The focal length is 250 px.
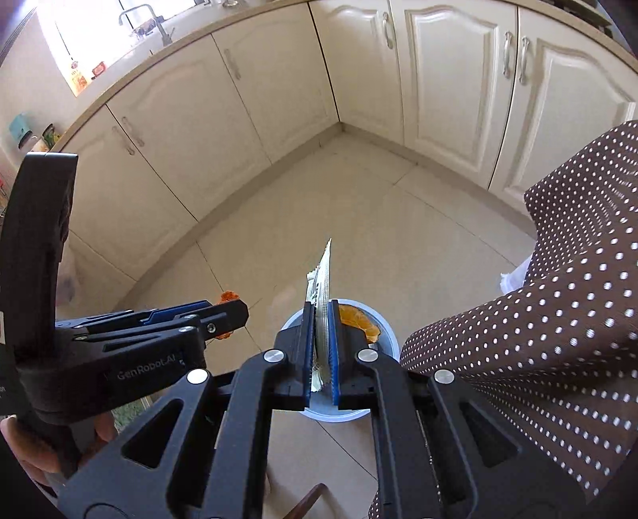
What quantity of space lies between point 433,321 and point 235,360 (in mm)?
620

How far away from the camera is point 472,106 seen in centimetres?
55.0

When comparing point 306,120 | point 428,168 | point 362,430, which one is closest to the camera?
point 362,430

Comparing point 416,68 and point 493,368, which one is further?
point 416,68

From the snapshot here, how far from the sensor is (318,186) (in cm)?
102.9

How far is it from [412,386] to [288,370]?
0.041 metres

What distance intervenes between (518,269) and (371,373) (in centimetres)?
40.4

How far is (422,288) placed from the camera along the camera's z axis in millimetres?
690

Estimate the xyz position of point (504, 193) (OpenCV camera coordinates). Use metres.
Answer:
(0.629, -0.181, 0.658)

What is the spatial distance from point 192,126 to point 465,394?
959mm

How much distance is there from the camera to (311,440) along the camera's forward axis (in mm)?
517

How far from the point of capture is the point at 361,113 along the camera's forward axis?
992 mm

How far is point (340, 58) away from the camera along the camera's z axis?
0.800 m

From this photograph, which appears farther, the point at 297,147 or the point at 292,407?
the point at 297,147

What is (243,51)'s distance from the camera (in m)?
0.647

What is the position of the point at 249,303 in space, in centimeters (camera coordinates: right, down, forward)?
(-24.4, 19.5, 79.8)

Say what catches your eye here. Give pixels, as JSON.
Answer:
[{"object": "pale printed foil snack wrapper", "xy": [322, 280]}]

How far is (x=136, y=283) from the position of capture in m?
0.889
